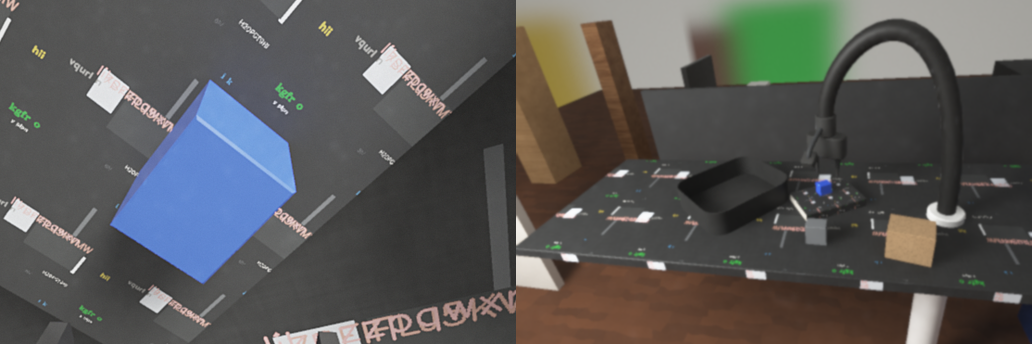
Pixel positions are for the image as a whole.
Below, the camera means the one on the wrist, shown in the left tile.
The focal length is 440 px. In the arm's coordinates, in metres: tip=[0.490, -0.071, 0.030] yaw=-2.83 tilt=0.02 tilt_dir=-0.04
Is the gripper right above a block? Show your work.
Block: at (208, 186)
Where the gripper would land: (212, 229)
Error right in the image ≈ 0.001 m
Error up in the image ≈ 0.033 m
Image right, in the arm's axes = (cos(yaw), sin(yaw)) = (cos(-2.83), sin(-2.83)) = (-0.952, -0.307)
Image up, in the arm's axes = (-sin(yaw), cos(yaw)) = (0.307, -0.952)
Move = error right × image right + error up × image up = 0.001 × (-0.952, -0.307) + 0.033 × (0.307, -0.952) = (0.009, -0.032) m
Target = tip + move = (0.490, -0.071) + (0.009, -0.032) = (0.499, -0.103) m
Distance to move = √(0.009² + (-0.032)²) = 0.033 m
Lined up (within 0.02 m)? 0.033 ≥ 0.02, so no
